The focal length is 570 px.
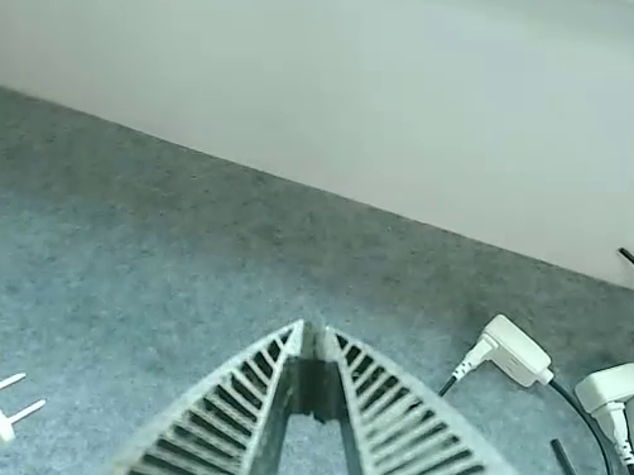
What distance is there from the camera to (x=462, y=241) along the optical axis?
18.94 inches

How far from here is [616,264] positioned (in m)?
0.440

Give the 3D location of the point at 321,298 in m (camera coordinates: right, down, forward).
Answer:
(0.004, 0.048, 0.447)

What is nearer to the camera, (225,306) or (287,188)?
(225,306)

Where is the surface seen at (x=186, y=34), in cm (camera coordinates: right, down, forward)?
(-9.9, -15.5, 44.3)

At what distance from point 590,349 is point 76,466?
1.194 feet

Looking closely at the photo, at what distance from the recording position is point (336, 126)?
452 mm

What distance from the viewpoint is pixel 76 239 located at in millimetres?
480

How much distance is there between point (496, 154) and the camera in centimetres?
40.9

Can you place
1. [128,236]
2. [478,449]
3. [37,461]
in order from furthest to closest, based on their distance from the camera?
[128,236], [37,461], [478,449]

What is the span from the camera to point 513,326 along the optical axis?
399mm

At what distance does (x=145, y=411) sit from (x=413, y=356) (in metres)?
0.189

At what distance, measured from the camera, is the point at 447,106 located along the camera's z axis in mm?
395

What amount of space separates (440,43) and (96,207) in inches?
12.50

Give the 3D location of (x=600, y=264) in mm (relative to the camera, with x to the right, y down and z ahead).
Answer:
(229, 22, 447)

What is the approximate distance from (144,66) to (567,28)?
33.4 centimetres

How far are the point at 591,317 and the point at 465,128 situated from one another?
0.182 meters

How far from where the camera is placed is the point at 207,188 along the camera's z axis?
516mm

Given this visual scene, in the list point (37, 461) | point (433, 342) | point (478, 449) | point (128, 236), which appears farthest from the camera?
point (128, 236)

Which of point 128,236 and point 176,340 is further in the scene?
point 128,236

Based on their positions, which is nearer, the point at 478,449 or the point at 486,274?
the point at 478,449

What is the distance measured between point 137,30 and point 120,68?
53 mm

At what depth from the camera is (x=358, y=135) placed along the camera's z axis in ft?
1.474
